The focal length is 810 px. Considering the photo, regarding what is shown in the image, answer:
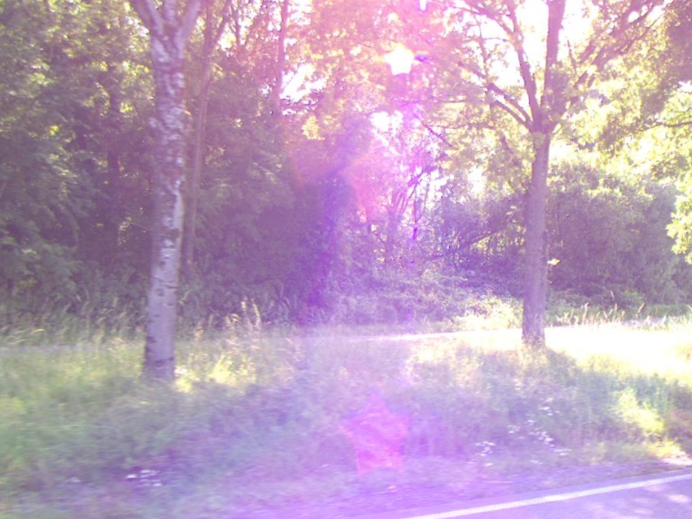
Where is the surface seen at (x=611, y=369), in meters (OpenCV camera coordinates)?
(3.94, 1.56, 11.71)

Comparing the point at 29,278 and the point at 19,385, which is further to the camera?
the point at 29,278

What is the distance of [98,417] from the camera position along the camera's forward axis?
7179 mm

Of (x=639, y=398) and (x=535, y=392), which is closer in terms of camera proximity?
(x=535, y=392)

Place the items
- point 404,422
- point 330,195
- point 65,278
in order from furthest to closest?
point 330,195 > point 65,278 > point 404,422

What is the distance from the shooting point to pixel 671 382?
1050 cm

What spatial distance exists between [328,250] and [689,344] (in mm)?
12622

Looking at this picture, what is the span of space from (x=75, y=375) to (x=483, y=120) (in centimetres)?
1372

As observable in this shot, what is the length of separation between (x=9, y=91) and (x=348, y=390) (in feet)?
41.6

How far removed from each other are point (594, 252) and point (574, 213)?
3.30 meters

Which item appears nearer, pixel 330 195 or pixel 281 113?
pixel 330 195

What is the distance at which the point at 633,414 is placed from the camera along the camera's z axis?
8.62m

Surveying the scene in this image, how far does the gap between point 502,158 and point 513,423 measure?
1084 centimetres

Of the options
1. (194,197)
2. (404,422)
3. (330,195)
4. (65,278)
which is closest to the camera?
(404,422)

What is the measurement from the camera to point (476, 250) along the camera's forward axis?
130 ft

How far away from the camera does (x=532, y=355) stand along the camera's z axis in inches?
515

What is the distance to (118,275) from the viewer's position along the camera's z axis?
67.9 feet

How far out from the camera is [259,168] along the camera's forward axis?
85.8 ft

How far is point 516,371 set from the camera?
11140mm

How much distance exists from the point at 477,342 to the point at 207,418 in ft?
29.5

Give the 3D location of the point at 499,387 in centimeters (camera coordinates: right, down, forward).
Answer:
(173, 138, 894)

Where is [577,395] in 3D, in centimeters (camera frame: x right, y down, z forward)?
(262, 146, 891)

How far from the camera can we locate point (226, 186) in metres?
22.6
